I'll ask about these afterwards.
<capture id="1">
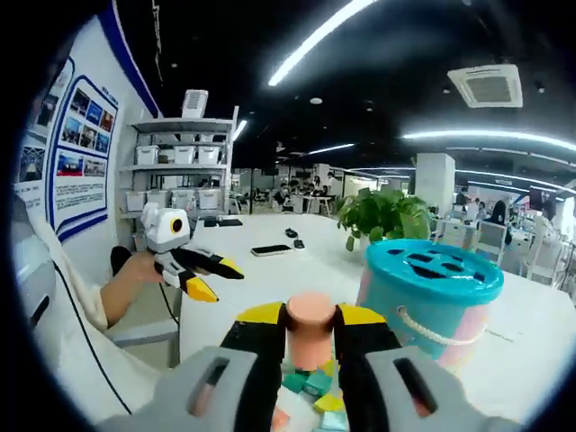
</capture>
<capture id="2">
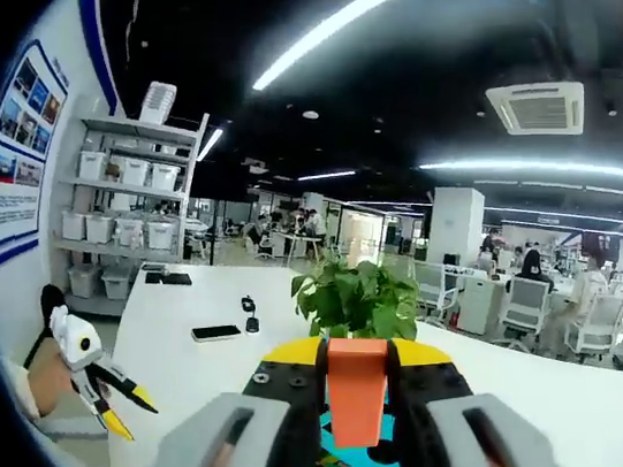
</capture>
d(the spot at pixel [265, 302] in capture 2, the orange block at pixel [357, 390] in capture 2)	1.06 m
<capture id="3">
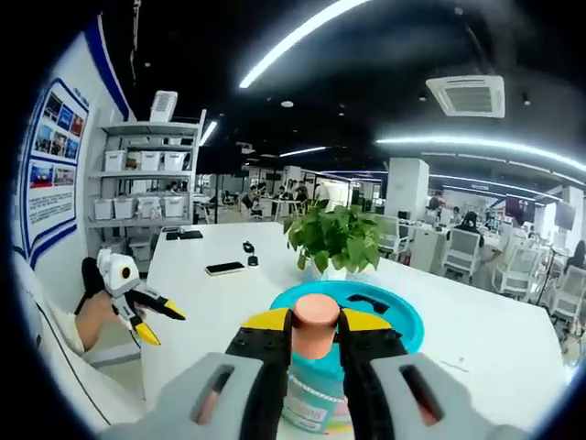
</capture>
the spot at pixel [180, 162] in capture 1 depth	1.87 m
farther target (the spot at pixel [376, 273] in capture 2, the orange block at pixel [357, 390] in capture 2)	the spot at pixel [376, 273] in capture 2
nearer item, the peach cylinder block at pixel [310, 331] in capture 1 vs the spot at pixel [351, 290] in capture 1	the peach cylinder block at pixel [310, 331] in capture 1
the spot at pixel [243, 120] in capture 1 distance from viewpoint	3.96 m
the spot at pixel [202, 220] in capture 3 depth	4.71 m
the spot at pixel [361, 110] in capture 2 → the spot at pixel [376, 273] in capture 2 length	2.81 m
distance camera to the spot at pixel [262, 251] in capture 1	0.75 m
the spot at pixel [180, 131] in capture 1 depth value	2.08 m
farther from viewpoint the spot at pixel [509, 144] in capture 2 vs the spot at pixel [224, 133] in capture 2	the spot at pixel [224, 133] in capture 2
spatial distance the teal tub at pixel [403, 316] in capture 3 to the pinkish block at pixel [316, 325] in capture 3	0.19 m
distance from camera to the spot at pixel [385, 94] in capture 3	2.19 m
